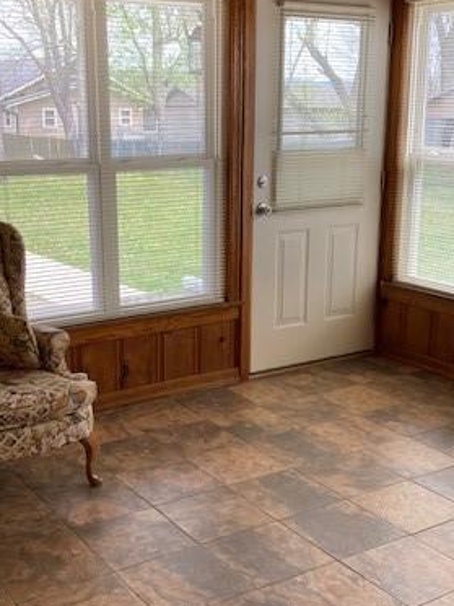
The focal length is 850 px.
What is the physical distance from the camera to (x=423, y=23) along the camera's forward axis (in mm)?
4666

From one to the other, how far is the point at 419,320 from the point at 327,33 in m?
1.67

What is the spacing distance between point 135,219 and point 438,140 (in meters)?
1.76

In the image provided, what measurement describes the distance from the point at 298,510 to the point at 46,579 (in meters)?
0.99

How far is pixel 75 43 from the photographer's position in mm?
3815

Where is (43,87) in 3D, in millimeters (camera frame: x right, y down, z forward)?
(-816, -955, 3772)

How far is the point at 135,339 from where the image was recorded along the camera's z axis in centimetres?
425

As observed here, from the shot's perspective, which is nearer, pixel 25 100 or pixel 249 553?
pixel 249 553

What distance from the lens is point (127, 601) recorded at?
2.57 m

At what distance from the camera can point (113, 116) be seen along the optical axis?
3.99 m

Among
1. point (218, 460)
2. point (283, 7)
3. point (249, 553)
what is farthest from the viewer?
point (283, 7)

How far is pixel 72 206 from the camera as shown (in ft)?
13.0

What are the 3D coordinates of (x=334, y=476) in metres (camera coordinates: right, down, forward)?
(0.44, 0.71, 3.49)

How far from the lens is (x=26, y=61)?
3709 millimetres

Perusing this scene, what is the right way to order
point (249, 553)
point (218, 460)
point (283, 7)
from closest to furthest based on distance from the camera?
point (249, 553)
point (218, 460)
point (283, 7)

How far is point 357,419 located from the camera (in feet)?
13.6

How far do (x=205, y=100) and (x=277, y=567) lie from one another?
241cm

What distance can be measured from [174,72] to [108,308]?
1.19 metres

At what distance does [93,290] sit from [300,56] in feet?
5.43

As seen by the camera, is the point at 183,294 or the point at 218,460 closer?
the point at 218,460

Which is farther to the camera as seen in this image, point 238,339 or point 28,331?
point 238,339

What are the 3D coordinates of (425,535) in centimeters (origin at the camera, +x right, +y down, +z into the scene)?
(71, 83, 302)

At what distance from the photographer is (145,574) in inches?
107
